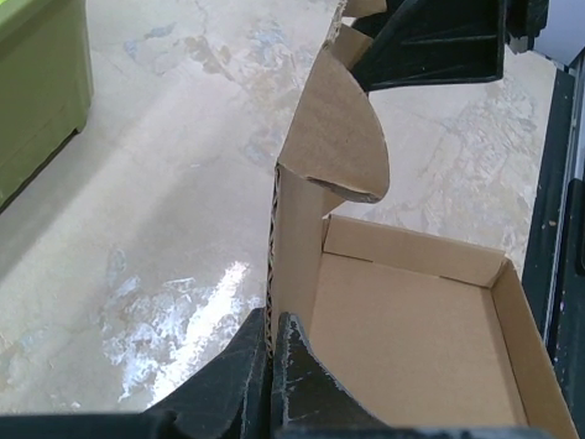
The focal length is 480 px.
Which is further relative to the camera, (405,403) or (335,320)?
(335,320)

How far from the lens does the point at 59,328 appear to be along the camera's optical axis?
1.126 ft

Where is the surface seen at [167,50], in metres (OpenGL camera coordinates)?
(-0.130, 0.176, -0.511)

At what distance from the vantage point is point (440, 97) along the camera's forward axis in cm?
56.9

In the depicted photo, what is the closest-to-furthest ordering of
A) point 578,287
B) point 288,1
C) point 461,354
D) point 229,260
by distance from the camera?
point 461,354, point 229,260, point 578,287, point 288,1

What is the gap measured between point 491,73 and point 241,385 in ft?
0.764

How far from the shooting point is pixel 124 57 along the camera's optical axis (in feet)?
1.618

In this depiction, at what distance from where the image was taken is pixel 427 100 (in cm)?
55.9

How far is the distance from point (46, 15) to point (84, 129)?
0.148 meters

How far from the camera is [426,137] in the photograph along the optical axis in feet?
1.731

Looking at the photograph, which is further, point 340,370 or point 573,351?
point 573,351

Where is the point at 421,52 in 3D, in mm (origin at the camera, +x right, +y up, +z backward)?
(69, 89, -258)

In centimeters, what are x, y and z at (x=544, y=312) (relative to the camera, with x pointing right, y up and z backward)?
(23.9, -8.8, -44.4)

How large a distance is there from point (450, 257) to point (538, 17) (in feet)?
0.536

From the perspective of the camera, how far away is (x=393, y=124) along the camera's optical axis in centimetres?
52.7

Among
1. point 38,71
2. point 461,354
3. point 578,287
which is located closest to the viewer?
point 461,354

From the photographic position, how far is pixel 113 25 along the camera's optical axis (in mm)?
513

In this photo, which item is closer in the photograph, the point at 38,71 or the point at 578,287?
the point at 38,71

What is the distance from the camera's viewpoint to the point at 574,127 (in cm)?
59.8

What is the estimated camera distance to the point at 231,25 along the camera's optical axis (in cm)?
55.3

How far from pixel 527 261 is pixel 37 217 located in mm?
446

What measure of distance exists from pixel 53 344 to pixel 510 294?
0.319 metres

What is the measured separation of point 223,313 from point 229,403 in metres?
0.303
